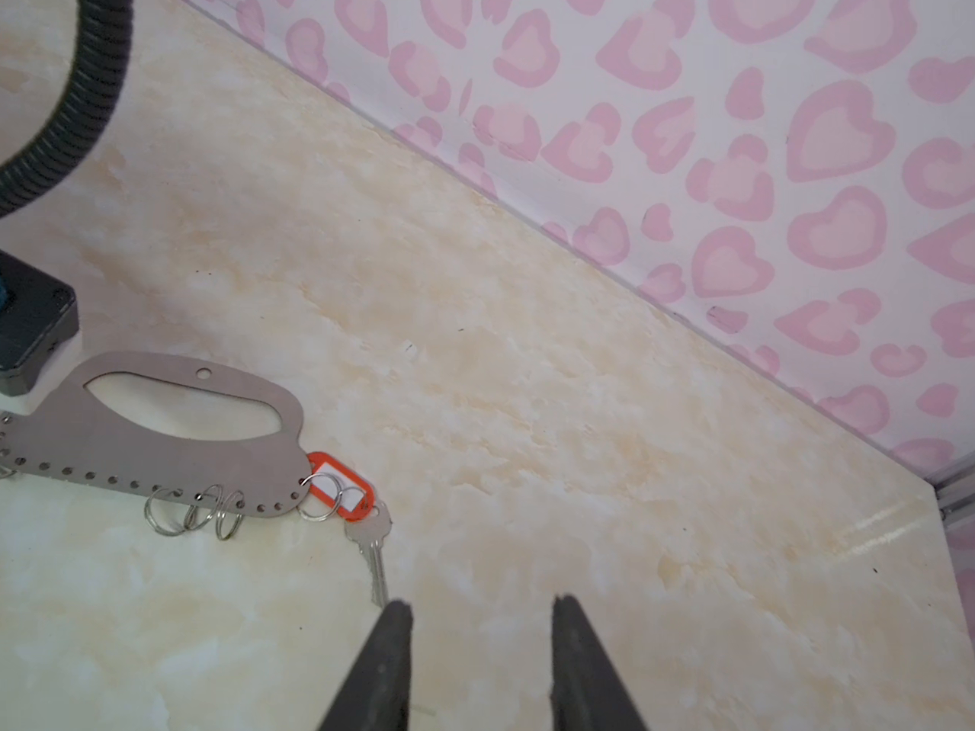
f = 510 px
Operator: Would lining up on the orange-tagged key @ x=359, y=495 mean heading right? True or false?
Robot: false
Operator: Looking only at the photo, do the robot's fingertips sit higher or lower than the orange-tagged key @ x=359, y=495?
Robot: lower
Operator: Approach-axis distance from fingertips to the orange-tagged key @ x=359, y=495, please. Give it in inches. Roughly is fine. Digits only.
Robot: 6
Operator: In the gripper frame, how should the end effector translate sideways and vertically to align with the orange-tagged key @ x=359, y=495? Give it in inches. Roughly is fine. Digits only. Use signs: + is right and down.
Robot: [-3, 5]
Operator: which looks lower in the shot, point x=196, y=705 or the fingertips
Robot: point x=196, y=705
